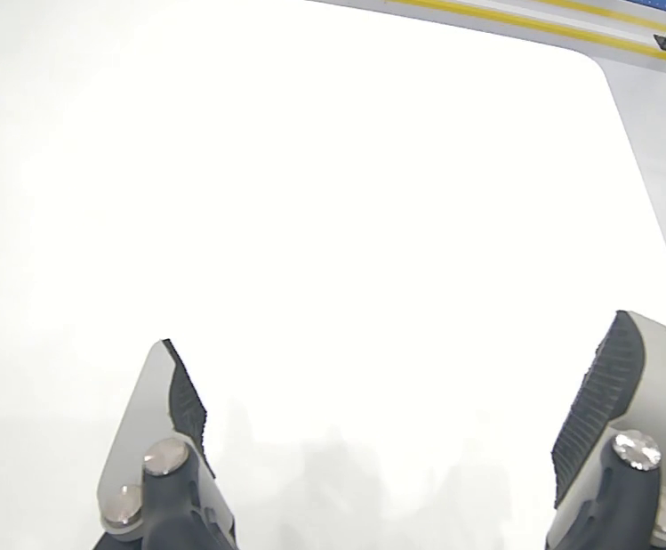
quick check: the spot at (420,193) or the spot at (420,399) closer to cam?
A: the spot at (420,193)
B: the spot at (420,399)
B: the spot at (420,399)
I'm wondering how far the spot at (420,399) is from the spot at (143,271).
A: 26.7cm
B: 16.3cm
B: 16.3cm
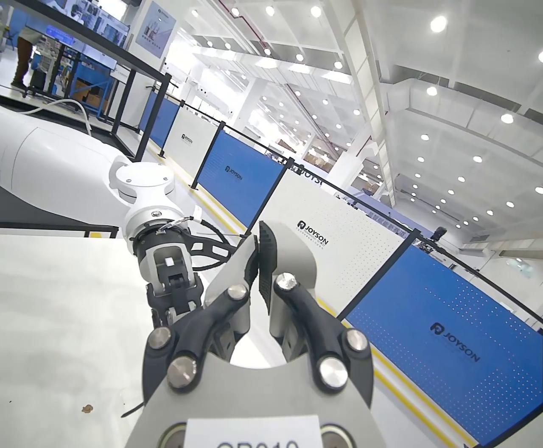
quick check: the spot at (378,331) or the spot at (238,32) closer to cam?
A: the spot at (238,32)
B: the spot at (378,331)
B: the spot at (378,331)
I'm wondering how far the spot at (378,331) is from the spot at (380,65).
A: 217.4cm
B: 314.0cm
B: 314.0cm
